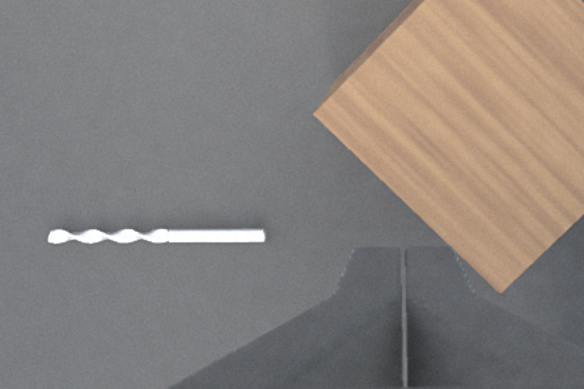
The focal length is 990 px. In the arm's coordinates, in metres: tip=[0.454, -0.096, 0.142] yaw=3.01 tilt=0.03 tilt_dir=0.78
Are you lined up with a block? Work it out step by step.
Block: pixel (499, 106)
Spot straight below the gripper: (408, 181)
Gap right in the image ~ 0.019 m
Gap up in the image ~ 0.029 m
Image right, in the arm's axes = (cos(yaw), sin(yaw)) = (cos(3.01), sin(3.01)) = (-0.991, 0.131)
Image up, in the arm's axes = (-sin(yaw), cos(yaw)) = (-0.131, -0.991)
Move = gap right * image right + gap up * image up = 0.019 * (-0.991, 0.131) + 0.029 * (-0.131, -0.991) = (-0.023, -0.026) m
New position = tip + move = (0.454, -0.096) + (-0.023, -0.026) = (0.431, -0.122) m
Length of the move = sqrt((-0.023)**2 + (-0.026)**2) = 0.035 m
Lined up (within 0.02 m)? 0.035 >= 0.02, so no
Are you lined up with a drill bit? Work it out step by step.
Drill bit: pixel (165, 235)
Spot straight below the gripper: (408, 181)
Gap right in the image ~ -0.066 m
Gap up in the image ~ -0.014 m
Image right, in the arm's axes = (cos(yaw), sin(yaw)) = (cos(3.01), sin(3.01)) = (-0.991, 0.131)
Image up, in the arm's axes = (-sin(yaw), cos(yaw)) = (-0.131, -0.991)
Move = gap right * image right + gap up * image up = -0.066 * (-0.991, 0.131) + (-0.014) * (-0.131, -0.991) = (0.067, 0.005) m
New position = tip + move = (0.454, -0.096) + (0.067, 0.005) = (0.521, -0.091) m
Length of the move = sqrt(0.067**2 + 0.005**2) = 0.067 m
Lined up (within 0.02 m)? 0.067 >= 0.02, so no
